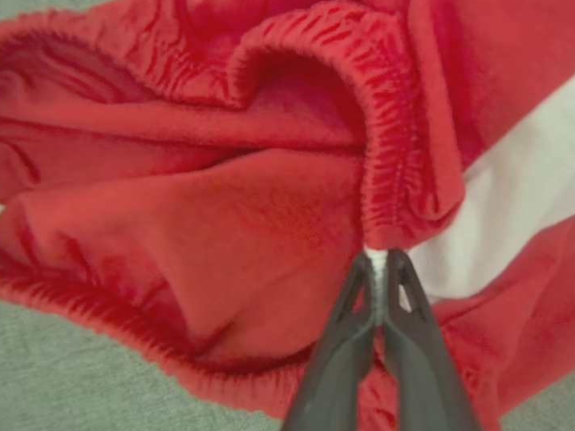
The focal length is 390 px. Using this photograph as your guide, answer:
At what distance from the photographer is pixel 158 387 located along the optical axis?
12.8 centimetres

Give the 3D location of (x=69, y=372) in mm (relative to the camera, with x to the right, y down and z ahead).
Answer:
(-66, 49, 130)

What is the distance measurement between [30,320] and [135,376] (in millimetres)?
36

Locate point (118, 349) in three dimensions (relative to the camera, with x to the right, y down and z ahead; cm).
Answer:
(-5.1, 4.2, 12.9)

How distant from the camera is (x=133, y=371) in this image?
0.422ft

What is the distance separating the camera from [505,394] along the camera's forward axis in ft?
0.389

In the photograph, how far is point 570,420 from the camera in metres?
0.117

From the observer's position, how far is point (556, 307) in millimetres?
118

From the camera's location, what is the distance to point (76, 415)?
0.130 m

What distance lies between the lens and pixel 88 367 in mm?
130

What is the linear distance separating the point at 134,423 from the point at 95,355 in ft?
0.081

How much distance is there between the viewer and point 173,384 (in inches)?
5.02

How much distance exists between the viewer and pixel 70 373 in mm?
130

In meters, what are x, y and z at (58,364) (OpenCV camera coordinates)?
(-0.069, 0.046, 0.131)
